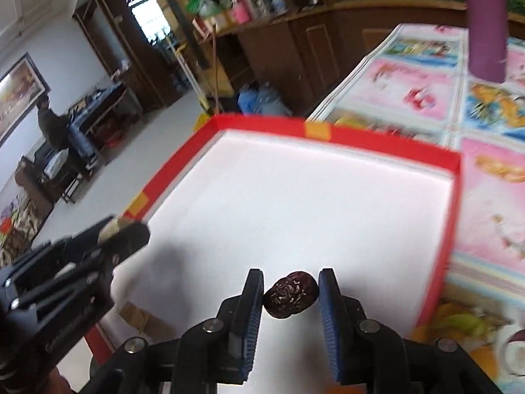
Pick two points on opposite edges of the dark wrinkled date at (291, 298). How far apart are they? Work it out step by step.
Actual size ≈ 1.8 cm
Edges: (281, 278), (299, 312)
Apparent size = √((299 − 281)² + (312 − 278)²) = 38 px
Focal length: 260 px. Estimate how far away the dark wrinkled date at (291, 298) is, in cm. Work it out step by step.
Depth = focal length × actual size / apparent size = 260 × 1.8 / 38 = 12.3 cm
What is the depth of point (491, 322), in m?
0.112
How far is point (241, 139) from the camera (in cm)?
28.0
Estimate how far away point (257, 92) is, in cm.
150.8
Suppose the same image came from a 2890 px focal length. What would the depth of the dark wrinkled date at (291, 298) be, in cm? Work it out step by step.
Depth = focal length × actual size / apparent size = 2890 × 1.8 / 38 = 136.9 cm
